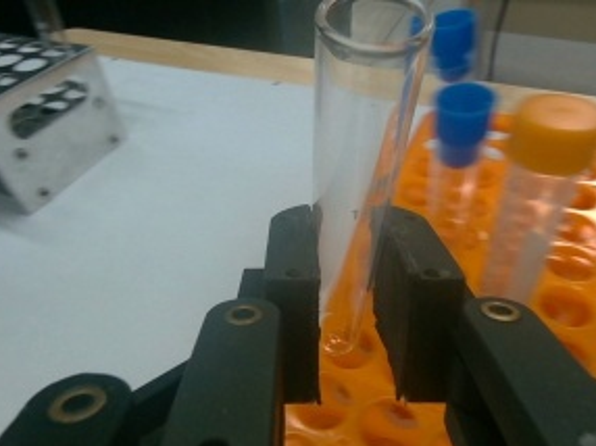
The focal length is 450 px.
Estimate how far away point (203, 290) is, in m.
0.245
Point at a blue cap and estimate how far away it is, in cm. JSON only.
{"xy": [463, 98], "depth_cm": 12.0}
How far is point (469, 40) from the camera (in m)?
0.151
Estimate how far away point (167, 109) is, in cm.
39.2
